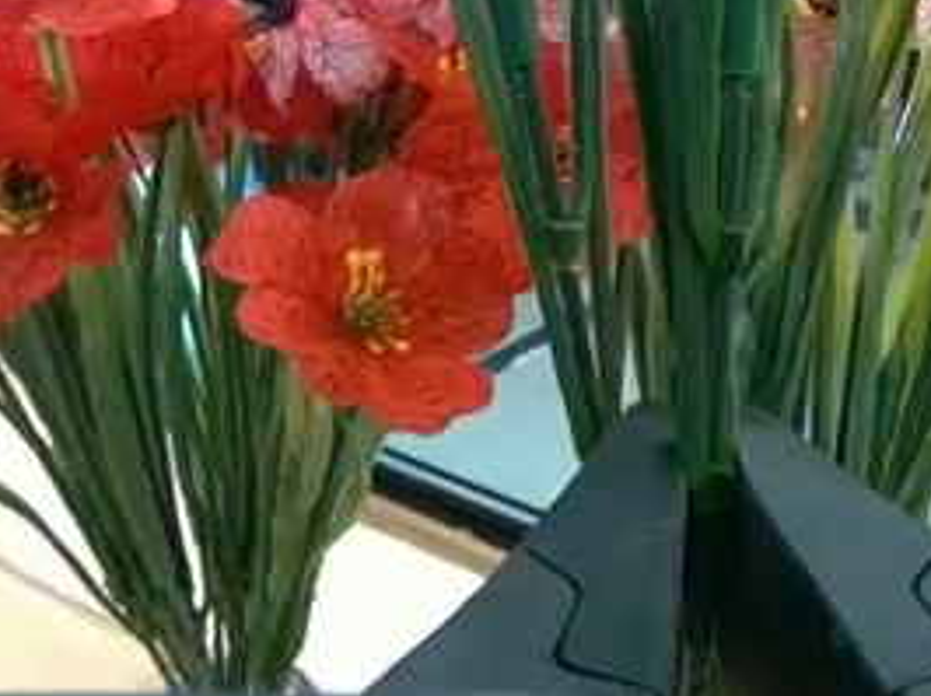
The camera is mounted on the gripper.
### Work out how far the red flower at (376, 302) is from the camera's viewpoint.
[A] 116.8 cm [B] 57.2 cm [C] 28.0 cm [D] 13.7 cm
D

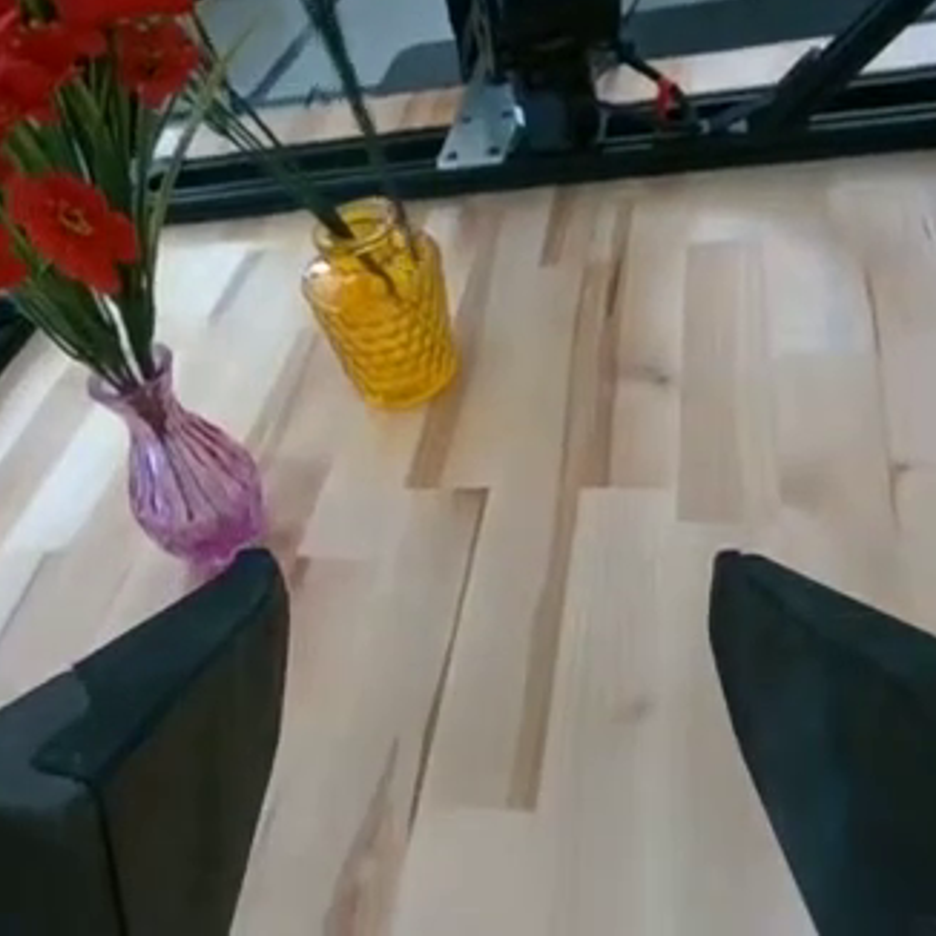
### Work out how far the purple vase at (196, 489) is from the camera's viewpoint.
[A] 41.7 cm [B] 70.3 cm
A

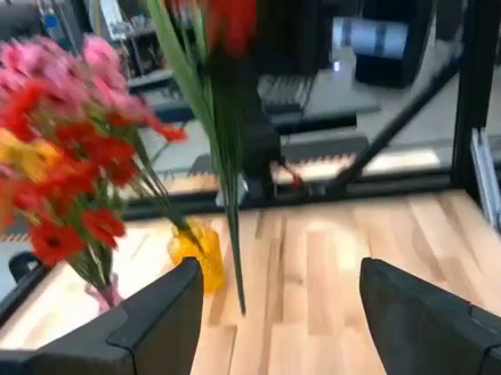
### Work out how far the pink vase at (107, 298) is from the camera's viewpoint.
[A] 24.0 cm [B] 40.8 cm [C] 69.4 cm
B

